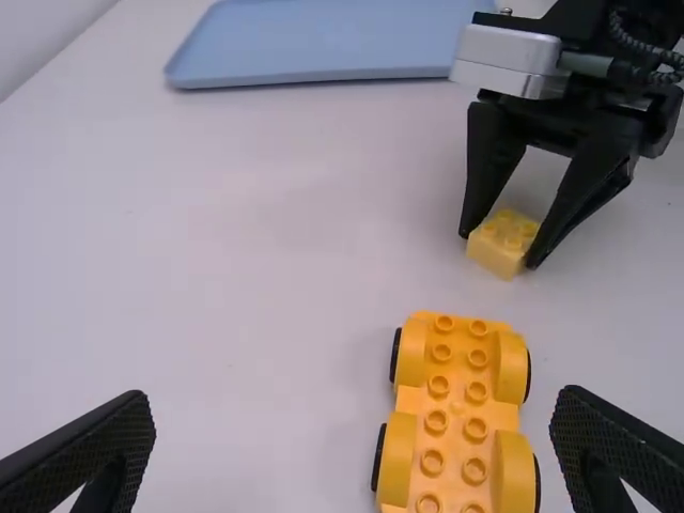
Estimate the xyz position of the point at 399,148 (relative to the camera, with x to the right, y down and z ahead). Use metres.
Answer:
(0.039, -0.093, 0.343)

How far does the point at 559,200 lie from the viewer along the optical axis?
0.712 ft

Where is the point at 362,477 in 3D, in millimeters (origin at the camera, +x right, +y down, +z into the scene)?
(5, 94, 179)

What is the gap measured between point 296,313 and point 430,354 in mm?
82

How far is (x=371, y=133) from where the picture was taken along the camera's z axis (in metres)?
0.361

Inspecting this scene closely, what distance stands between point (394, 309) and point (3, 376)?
21.3cm

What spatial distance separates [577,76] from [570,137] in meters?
0.044

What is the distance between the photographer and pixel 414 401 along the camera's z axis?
0.180 meters

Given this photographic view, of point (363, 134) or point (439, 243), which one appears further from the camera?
point (363, 134)

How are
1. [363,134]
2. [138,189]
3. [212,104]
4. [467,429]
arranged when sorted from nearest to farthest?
[467,429] < [138,189] < [363,134] < [212,104]

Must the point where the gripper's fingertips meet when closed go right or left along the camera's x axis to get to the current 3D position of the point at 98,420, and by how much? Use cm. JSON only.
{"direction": "left", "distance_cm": 4.7}

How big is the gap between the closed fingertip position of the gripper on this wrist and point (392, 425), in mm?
78

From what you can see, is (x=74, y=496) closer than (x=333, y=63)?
Yes

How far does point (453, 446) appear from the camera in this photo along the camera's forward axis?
0.166 meters

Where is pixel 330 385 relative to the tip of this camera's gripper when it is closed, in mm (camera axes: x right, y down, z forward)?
(-11, 28, 114)

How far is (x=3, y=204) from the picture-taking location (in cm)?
32.1

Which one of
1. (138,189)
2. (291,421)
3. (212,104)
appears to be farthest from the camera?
(212,104)

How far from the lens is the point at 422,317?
20.6 cm

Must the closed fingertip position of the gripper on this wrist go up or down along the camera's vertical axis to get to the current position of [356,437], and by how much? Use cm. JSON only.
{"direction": "down", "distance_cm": 4.7}

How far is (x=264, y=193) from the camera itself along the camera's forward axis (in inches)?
12.29

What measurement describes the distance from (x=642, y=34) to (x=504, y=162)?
0.086m

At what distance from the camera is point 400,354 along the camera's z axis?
0.185 meters

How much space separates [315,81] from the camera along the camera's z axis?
0.431 metres

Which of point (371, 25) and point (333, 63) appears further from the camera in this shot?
point (371, 25)

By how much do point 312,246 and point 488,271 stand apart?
0.366 feet

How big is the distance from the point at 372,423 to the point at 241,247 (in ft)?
0.472

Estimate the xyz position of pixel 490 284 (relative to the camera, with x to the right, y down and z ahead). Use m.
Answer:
(0.082, 0.014, 0.245)
